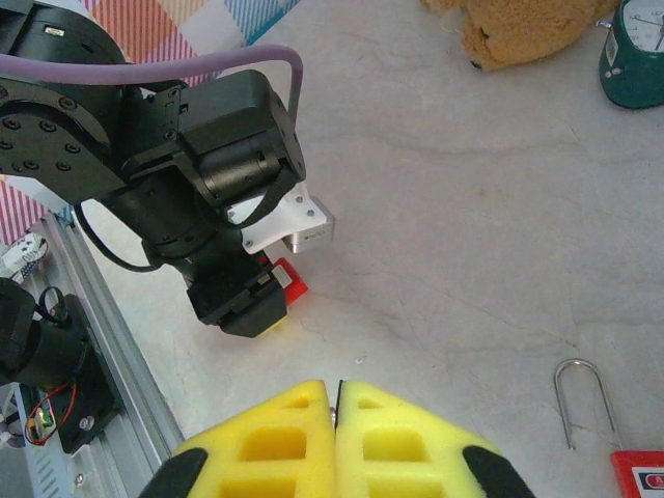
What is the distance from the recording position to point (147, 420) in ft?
1.279

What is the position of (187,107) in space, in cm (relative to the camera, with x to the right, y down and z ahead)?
(-7.7, -7.8, 22.2)

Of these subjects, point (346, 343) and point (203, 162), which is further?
point (346, 343)

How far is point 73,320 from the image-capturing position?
0.488 m

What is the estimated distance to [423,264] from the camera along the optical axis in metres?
0.362

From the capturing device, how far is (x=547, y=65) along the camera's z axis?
0.417m

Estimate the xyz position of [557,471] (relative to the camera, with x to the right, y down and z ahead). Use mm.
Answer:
(147, 141, 257)

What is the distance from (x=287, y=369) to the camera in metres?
0.362

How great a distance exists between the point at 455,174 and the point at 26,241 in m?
0.573

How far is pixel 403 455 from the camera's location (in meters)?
0.072

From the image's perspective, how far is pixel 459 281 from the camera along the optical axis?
0.343 m

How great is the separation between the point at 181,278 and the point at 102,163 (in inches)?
11.22

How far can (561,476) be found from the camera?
25.5 cm

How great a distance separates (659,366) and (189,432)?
0.370 metres

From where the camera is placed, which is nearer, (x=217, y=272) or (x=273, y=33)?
(x=217, y=272)

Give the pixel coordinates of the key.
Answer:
(334, 415)

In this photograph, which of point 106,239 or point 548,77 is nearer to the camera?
point 548,77

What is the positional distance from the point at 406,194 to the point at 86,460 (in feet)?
1.343
